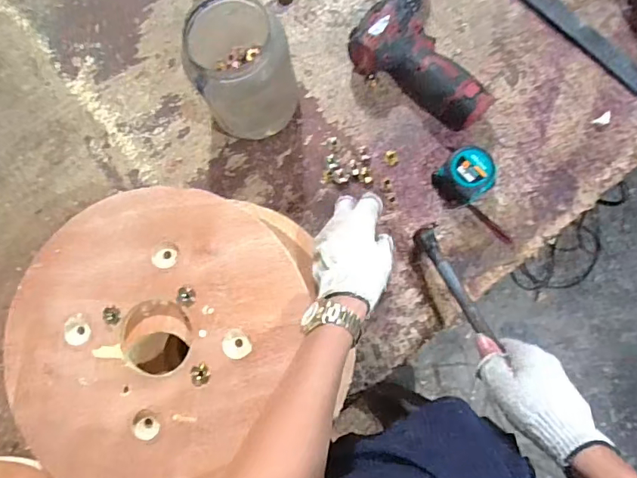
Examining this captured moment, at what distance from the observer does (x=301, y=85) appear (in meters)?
0.663

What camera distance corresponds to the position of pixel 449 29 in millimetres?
666

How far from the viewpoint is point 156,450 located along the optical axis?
1.524 feet

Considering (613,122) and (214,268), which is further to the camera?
(613,122)

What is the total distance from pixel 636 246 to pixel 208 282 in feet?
4.036

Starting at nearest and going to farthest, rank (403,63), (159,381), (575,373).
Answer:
(159,381), (403,63), (575,373)

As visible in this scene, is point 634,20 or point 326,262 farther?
point 634,20

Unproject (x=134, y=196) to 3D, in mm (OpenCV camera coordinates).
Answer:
(-197, -45, 510)

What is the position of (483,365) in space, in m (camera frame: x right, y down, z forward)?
(0.168, 0.130, 0.503)

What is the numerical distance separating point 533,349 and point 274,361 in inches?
10.30

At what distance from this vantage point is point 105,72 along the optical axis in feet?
2.238

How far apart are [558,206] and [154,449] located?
1.780 ft

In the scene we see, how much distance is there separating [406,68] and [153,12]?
0.368 m

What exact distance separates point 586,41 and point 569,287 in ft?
2.644

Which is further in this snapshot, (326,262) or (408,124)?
(408,124)

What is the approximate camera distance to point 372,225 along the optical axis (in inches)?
20.20

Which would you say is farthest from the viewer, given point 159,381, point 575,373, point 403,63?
point 575,373

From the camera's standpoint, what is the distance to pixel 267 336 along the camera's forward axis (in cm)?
48.1

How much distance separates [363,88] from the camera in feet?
2.176

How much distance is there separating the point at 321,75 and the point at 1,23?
47.3 cm

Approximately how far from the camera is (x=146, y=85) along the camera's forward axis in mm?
677

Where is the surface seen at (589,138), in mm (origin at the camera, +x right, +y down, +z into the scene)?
(337, -125, 631)

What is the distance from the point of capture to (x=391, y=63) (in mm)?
619
